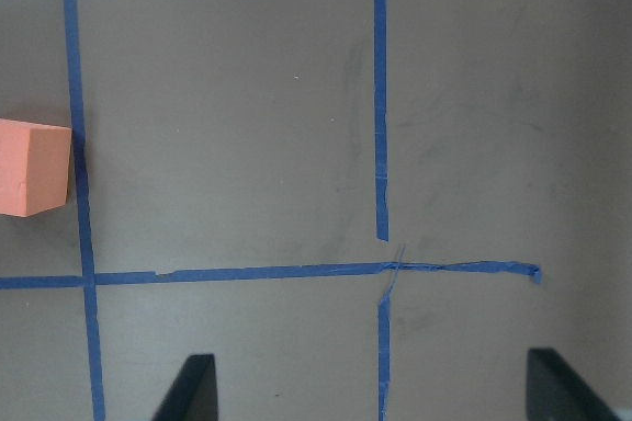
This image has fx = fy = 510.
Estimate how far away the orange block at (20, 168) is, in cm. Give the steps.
Actual size ≈ 6.5 cm
Endpoints: (18, 215), (24, 122)
Size in the image = √((24 − 18)² + (215 − 122)²) = 93 px
Depth = focal length × actual size / size in the image = 510 × 6.5 / 93 = 35.6 cm
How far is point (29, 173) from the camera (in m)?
0.354
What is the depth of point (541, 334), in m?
0.446
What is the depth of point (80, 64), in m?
0.401
